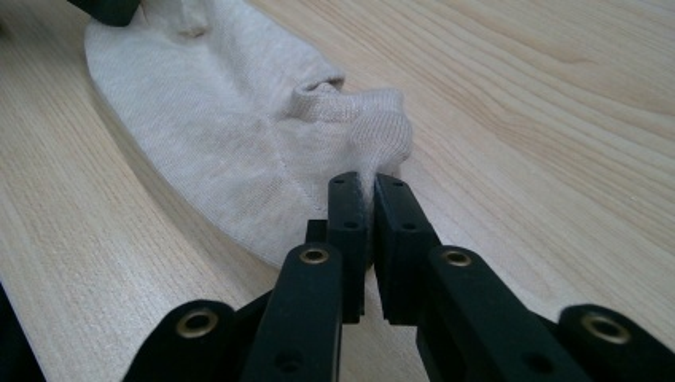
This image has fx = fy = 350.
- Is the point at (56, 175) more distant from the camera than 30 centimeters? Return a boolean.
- false
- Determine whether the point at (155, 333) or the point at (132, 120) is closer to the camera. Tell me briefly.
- The point at (155, 333), I think.
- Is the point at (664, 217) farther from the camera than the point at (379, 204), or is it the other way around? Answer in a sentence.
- It would be the point at (664, 217).
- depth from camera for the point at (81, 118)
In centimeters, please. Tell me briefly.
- 15.6 centimeters from the camera.
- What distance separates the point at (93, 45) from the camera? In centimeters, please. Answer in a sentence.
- It's roughly 16.8 centimeters from the lens.
